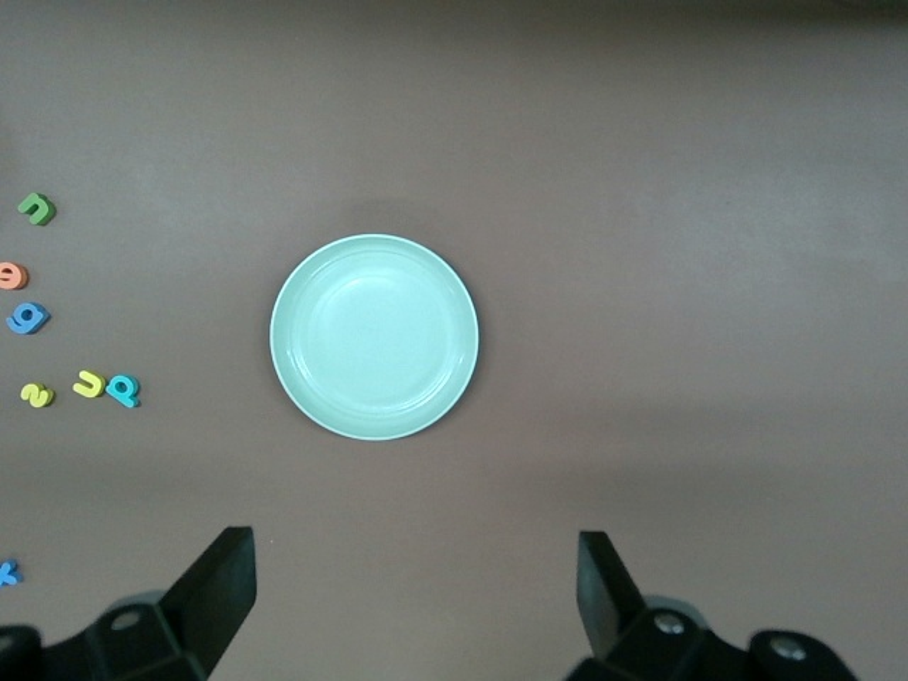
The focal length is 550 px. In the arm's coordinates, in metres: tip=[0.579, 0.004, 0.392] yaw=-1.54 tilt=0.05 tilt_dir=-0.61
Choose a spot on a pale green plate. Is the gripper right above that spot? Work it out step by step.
Pale green plate: pixel (373, 319)
Where the gripper would land: (432, 372)
Gap right in the picture ≈ -0.057 m
Gap up in the picture ≈ 0.053 m
Picture right, in the arm's axes = (cos(yaw), sin(yaw)) = (cos(-1.54), sin(-1.54)) = (0.031, -1.000)
Picture up, in the arm's axes = (-sin(yaw), cos(yaw)) = (1.000, 0.031)
Move = gap right × picture right + gap up × picture up = -0.057 × (0.031, -1.000) + 0.053 × (1.000, 0.031) = (0.051, 0.059) m
New position = tip + move = (0.579, 0.004) + (0.051, 0.059) = (0.630, 0.063) m
Length of the move = √(0.051² + 0.059²) = 0.078 m
Lined up (within 0.02 m)? 0.078 ≥ 0.02, so no
